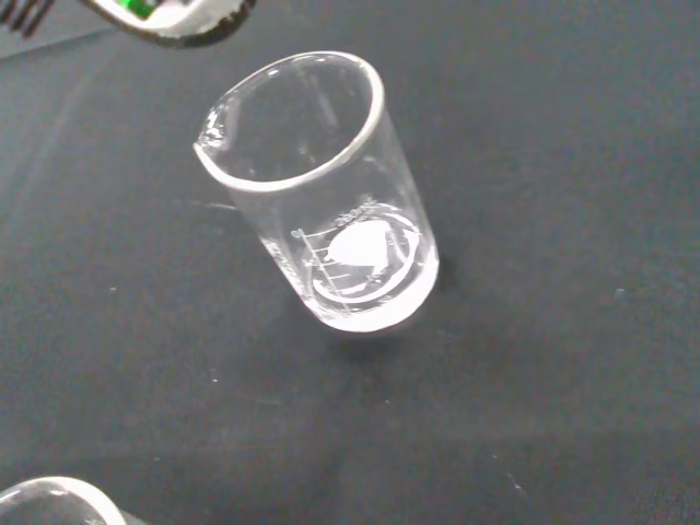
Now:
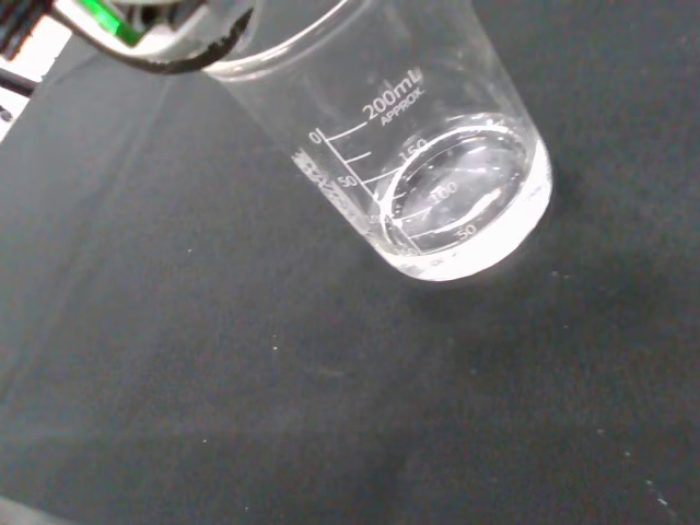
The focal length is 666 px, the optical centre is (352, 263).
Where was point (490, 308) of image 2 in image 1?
[397, 355]
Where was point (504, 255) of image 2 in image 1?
[405, 317]
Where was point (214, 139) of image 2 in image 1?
[125, 184]
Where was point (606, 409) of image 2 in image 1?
[480, 428]
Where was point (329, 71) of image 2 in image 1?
[320, 196]
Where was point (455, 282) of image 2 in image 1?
[368, 334]
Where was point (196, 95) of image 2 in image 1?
[97, 136]
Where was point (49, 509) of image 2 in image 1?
out of view
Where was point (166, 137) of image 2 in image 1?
[67, 173]
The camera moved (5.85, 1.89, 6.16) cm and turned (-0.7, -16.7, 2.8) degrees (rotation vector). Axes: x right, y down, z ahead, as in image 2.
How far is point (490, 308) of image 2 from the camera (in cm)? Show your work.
Match in image 1: (397, 355)
Lens distortion: small
Without the rotation = (397, 355) rotated by (0.7, 16.7, -2.8) degrees = (606, 345)
Parallax in x = 606 - 490 = 116 px
Pixels from centre = 606 - 352 = 254 px
Depth = (focal length * move right - pixels from centre * move ahead) / parallax = (666 * 5.85 - 254 * 6.16) / 116 = (3896.1 - 1564.64) / 116 = 2331.46 / 116 = 20.1 cm
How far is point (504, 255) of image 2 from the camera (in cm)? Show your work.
Match in image 1: (405, 317)
Lens distortion: small
Without the rotation = (405, 317) rotated by (0.7, 16.7, -2.8) degrees = (613, 304)
Parallax in x = 613 - 504 = 109 px
Pixels from centre = 613 - 352 = 261 px
Depth = (focal length * move right - pixels from centre * move ahead) / parallax = (666 * 5.85 - 261 * 6.16) / 109 = (3896.1 - 1607.76) / 109 = 2288.34 / 109 = 21.0 cm
